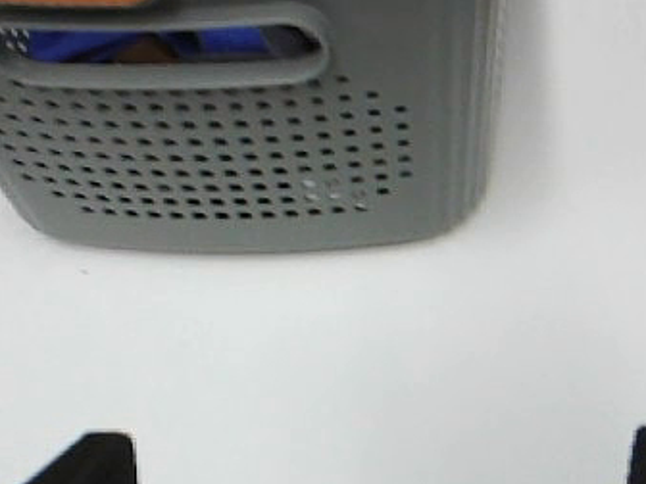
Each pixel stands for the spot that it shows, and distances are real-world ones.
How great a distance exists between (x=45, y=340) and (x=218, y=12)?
7.67 inches

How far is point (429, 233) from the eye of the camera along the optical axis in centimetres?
43.6

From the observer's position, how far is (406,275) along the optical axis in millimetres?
433

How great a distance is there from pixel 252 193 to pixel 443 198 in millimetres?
84

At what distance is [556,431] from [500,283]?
0.245 feet

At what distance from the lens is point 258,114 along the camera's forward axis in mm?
359

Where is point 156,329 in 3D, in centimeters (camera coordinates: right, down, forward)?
(-7.5, 4.0, 43.3)

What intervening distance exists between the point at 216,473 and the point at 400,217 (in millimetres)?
135

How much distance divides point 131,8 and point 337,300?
16.9 cm

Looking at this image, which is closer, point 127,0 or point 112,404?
point 127,0

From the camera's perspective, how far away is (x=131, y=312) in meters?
0.44

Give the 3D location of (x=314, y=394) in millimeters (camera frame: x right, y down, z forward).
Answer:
(-4, 65, 403)

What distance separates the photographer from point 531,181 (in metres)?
0.46

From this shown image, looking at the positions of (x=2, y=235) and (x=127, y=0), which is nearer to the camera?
(x=127, y=0)

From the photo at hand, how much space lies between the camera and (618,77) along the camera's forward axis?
488mm

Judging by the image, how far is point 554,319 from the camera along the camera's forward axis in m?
0.41

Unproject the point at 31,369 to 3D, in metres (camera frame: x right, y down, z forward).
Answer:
(-0.128, 0.057, 0.430)

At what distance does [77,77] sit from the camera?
0.35m

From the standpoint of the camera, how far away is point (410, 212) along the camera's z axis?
418mm

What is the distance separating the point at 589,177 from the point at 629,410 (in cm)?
12.4

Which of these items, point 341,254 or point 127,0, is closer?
point 127,0
